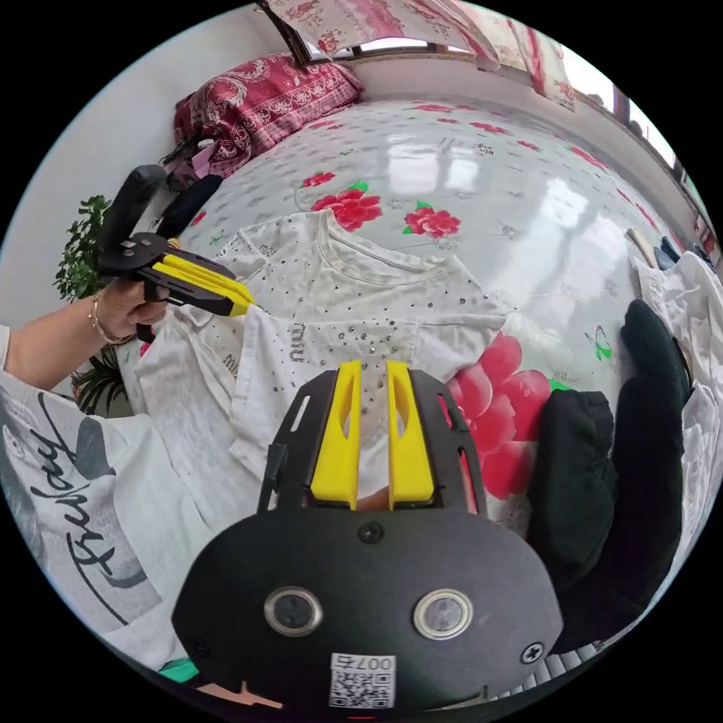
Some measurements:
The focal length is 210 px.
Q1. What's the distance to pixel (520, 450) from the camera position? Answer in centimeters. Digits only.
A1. 15.1

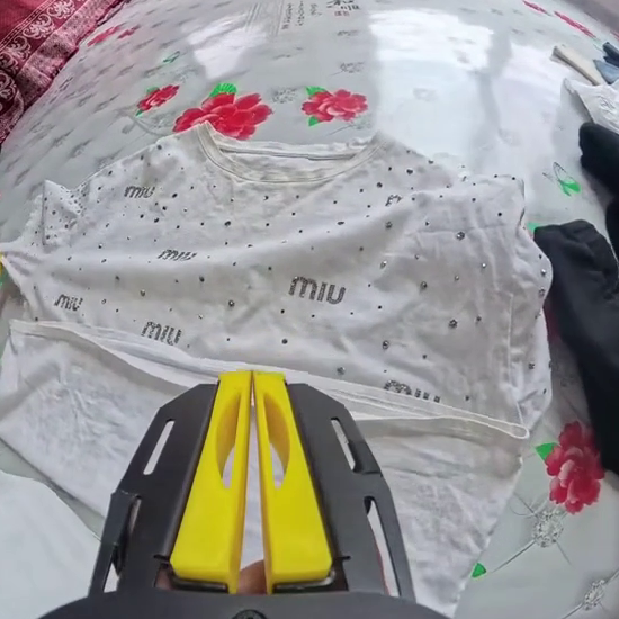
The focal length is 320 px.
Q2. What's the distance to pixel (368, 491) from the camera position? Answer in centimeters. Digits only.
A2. 6.9

